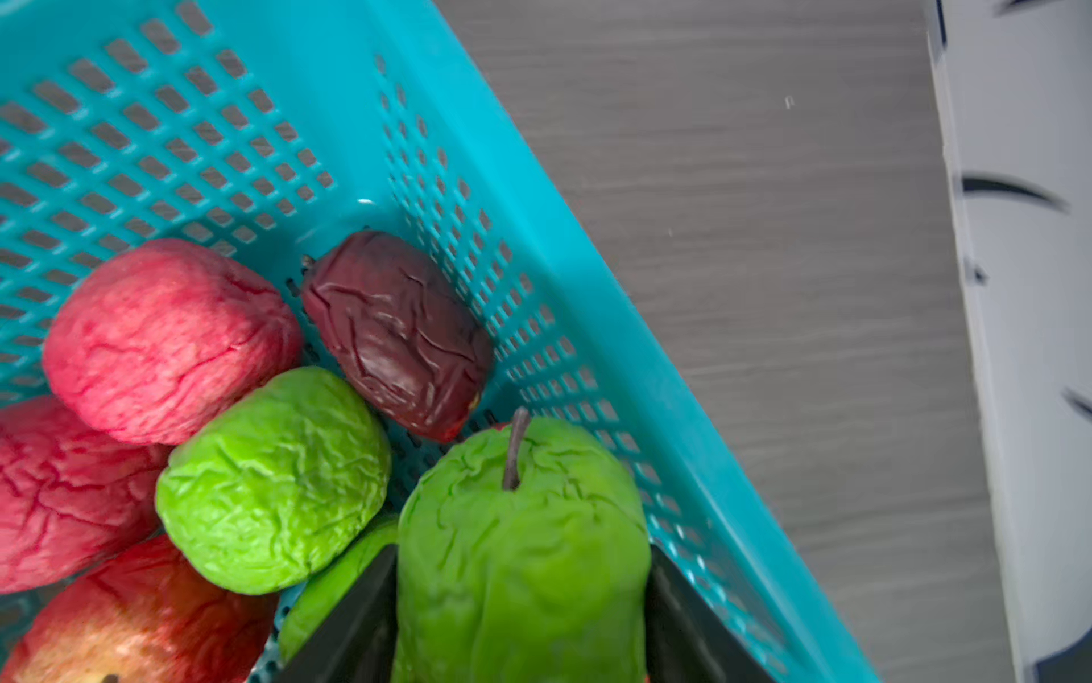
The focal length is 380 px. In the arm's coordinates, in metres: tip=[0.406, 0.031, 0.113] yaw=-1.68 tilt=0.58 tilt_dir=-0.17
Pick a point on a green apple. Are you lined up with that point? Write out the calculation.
Green apple: pixel (525, 556)
Spot straight below the gripper: (533, 561)
Error right in the image ≈ -0.002 m
Error up in the image ≈ 0.011 m
Image right, in the arm's axes = (cos(yaw), sin(yaw)) = (cos(-1.68), sin(-1.68)) = (-0.109, -0.994)
Image up, in the arm's axes = (-sin(yaw), cos(yaw)) = (0.994, -0.109)
Move = error right × image right + error up × image up = -0.002 × (-0.109, -0.994) + 0.011 × (0.994, -0.109) = (0.011, 0.001) m
New position = tip + move = (0.406, 0.031) + (0.011, 0.001) = (0.417, 0.032) m
Distance to move = √(0.011² + 0.001²) = 0.011 m
Lined up (within 0.02 m)? 0.011 < 0.02, so yes
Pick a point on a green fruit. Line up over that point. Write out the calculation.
Green fruit: pixel (271, 489)
Spot straight below the gripper: (533, 561)
Error right in the image ≈ -0.082 m
Error up in the image ≈ 0.009 m
Image right, in the arm's axes = (cos(yaw), sin(yaw)) = (cos(-1.68), sin(-1.68)) = (-0.109, -0.994)
Image up, in the arm's axes = (-sin(yaw), cos(yaw)) = (0.994, -0.109)
Move = error right × image right + error up × image up = -0.082 × (-0.109, -0.994) + 0.009 × (0.994, -0.109) = (0.018, 0.081) m
New position = tip + move = (0.406, 0.031) + (0.018, 0.081) = (0.424, 0.112) m
Distance to move = √(0.018² + 0.081²) = 0.083 m
Lined up to begin with (within 0.02 m)? 0.083 ≥ 0.02, so no
